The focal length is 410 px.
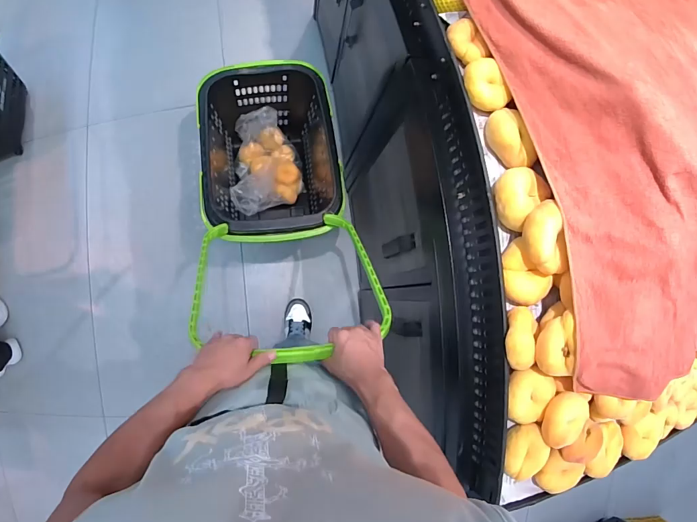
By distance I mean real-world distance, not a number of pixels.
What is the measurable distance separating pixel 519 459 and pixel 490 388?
12.2 cm

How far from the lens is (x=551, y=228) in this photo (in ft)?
1.630

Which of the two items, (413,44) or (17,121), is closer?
(413,44)

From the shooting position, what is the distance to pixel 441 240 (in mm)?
690

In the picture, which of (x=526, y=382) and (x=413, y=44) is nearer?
(x=526, y=382)

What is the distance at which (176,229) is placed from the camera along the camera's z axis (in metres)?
1.389

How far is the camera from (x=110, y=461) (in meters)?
0.359

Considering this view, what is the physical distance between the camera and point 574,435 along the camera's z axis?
0.502 m

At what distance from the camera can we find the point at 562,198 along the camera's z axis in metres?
0.502

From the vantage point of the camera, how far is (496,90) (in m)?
0.560

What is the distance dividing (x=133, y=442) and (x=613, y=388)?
636mm

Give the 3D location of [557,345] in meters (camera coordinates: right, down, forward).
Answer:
(0.285, 0.104, 0.487)

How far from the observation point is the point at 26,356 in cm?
122.7

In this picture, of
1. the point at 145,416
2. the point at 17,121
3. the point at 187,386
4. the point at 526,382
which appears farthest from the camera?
the point at 17,121

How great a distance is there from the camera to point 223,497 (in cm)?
22.6

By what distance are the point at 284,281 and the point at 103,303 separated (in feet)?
2.247

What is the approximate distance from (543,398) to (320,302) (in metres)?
0.987

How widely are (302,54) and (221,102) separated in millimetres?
506

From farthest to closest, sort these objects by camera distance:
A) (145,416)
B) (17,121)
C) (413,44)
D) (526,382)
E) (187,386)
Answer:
1. (17,121)
2. (413,44)
3. (526,382)
4. (187,386)
5. (145,416)

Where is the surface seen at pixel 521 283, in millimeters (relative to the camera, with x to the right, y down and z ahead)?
(249, 28, 548)

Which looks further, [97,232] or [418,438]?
[97,232]

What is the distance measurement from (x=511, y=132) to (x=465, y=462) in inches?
20.84

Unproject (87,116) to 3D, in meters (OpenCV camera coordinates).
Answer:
(-1.011, -0.612, 1.340)
